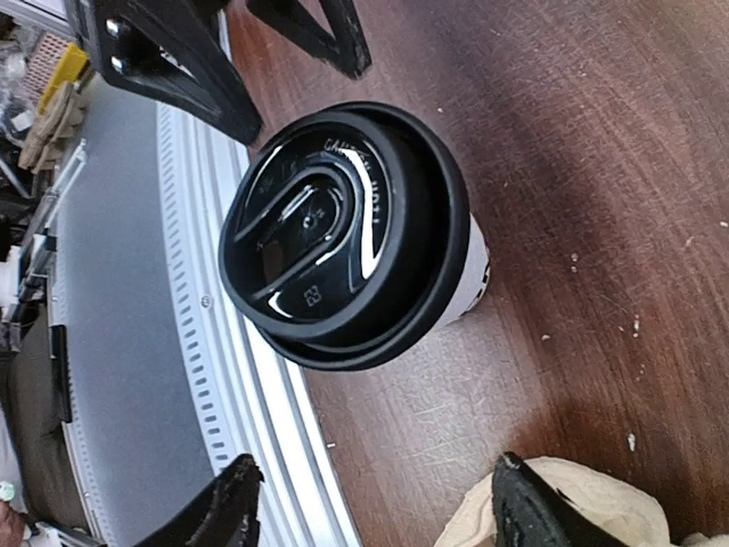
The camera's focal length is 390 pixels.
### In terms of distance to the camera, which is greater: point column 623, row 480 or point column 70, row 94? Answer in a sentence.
Looking at point column 623, row 480 and point column 70, row 94, the one further back is point column 70, row 94.

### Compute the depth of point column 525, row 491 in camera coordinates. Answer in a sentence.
The depth of point column 525, row 491 is 71 mm.

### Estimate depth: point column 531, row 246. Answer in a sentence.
The depth of point column 531, row 246 is 196 mm.

